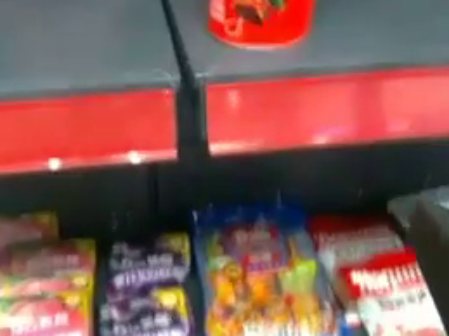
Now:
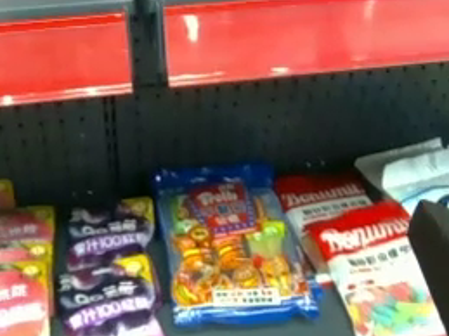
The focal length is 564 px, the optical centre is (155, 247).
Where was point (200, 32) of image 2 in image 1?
[240, 105]
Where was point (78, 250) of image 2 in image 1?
[118, 282]
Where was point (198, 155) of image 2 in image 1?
[234, 193]
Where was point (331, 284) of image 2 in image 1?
[361, 324]
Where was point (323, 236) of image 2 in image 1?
[353, 276]
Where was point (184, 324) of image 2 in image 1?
out of view
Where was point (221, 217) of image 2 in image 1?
[254, 255]
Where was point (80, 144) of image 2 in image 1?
[122, 182]
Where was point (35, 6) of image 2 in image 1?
[96, 86]
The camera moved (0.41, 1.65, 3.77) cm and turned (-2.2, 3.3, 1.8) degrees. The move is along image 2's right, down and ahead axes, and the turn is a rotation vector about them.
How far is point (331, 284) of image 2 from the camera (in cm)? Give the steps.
In image 1: (361, 324)
Lens distortion: small
With the camera's turn undone = (361, 324) rotated by (2.2, -3.3, -1.8) degrees = (326, 295)
Parallax in y = 295 - 284 = 11 px
Pixels from centre = 295 - 247 = 48 px
Depth = (focal length * move down - pixels from centre * move ahead) / parallax = (564 * 1.65 - 48 * 3.77) / 11 = (930.6 - 180.96) / 11 = 749.64 / 11 = 68.1 cm
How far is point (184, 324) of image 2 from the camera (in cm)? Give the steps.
In image 1: out of view, so can't triangulate
Depth by eye ~ 62.2 cm
